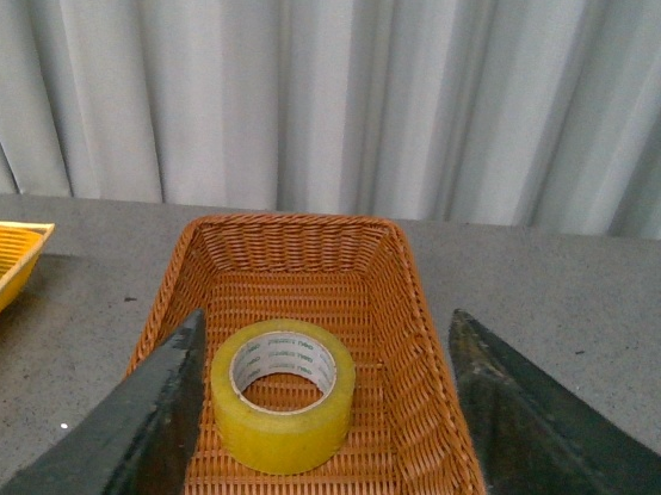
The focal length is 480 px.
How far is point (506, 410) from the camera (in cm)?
7.7
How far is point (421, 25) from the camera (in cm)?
57.5
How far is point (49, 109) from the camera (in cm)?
67.3
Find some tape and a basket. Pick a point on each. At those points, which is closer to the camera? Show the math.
Tape: pixel (279, 432), depth ~ 32.6 cm
Basket: pixel (380, 304), depth ~ 49.1 cm
Depths: 32.6 < 49.1
Closer to the camera: tape
